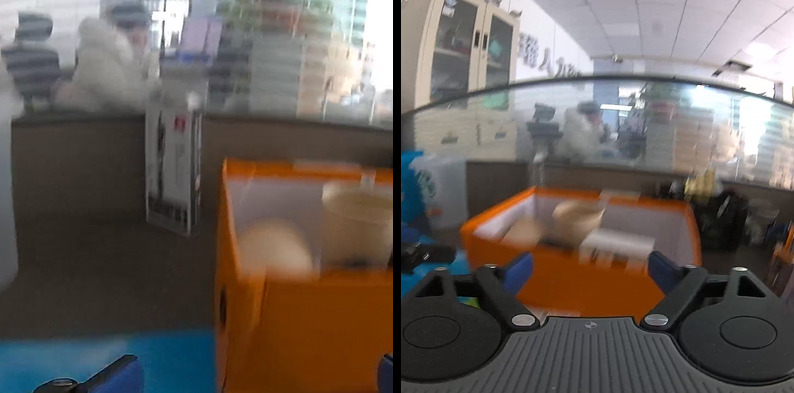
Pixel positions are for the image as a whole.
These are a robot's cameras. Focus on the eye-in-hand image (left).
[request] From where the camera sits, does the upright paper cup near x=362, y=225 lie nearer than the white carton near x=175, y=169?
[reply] yes
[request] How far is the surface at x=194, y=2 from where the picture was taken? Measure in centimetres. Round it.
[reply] 45 cm
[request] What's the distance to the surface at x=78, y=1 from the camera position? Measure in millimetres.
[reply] 438 mm
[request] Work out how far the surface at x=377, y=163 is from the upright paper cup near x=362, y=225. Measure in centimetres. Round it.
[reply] 25 cm
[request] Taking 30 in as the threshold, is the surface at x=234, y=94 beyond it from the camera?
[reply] no
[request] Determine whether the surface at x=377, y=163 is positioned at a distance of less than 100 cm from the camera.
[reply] yes
